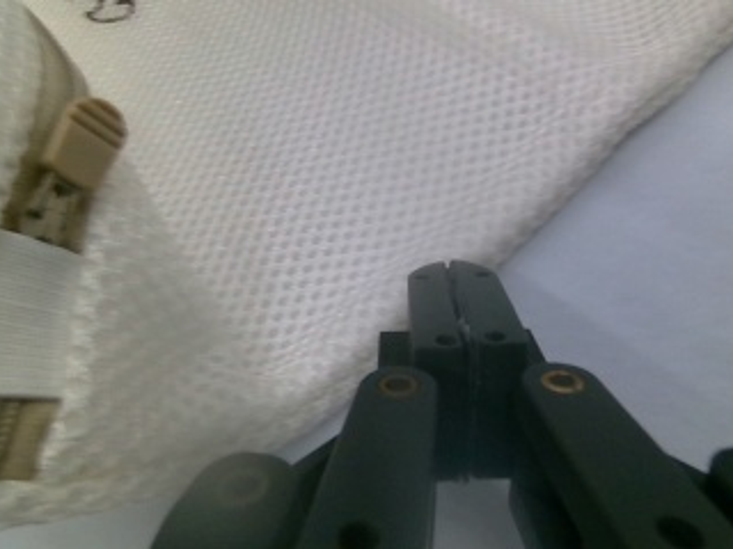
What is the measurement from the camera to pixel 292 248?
0.422 ft

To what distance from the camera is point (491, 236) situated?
112 millimetres

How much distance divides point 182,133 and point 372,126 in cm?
6.9

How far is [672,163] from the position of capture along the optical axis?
12.8 cm

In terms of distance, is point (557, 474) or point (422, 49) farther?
point (422, 49)

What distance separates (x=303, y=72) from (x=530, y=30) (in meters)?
0.08

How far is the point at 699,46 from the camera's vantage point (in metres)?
0.14

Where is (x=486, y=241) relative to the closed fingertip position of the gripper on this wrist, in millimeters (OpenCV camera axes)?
(10, -14, 1)

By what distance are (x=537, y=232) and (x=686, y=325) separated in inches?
1.52

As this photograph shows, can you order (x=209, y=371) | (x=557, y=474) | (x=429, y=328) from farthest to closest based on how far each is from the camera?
(x=209, y=371) → (x=429, y=328) → (x=557, y=474)

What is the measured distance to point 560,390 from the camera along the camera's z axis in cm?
6.6

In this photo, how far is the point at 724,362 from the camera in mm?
100

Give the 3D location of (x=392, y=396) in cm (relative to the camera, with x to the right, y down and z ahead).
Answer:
(0.4, 1.6, 6.7)

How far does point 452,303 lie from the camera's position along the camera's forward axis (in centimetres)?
8.8

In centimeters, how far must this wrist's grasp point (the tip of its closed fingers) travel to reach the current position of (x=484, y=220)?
2.2

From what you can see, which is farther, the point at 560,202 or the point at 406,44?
the point at 406,44

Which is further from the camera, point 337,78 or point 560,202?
point 337,78

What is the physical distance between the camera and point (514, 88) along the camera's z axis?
0.460 feet

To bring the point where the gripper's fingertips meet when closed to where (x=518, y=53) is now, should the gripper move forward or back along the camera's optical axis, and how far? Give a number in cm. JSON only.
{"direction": "forward", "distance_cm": 3.6}

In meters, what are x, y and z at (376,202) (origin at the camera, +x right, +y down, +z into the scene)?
(0.003, -0.019, 0.131)

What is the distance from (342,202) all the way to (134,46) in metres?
0.14

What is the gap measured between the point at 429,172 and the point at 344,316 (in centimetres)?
4.8

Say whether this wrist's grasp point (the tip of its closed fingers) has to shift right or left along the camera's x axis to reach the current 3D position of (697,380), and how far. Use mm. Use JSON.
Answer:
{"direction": "right", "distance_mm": 52}

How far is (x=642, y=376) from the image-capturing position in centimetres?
10.2

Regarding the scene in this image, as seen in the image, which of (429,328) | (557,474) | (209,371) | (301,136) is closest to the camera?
(557,474)

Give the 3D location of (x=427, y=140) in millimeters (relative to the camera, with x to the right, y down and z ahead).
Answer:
(17, -38, 141)

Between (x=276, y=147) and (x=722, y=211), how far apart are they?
0.418 feet
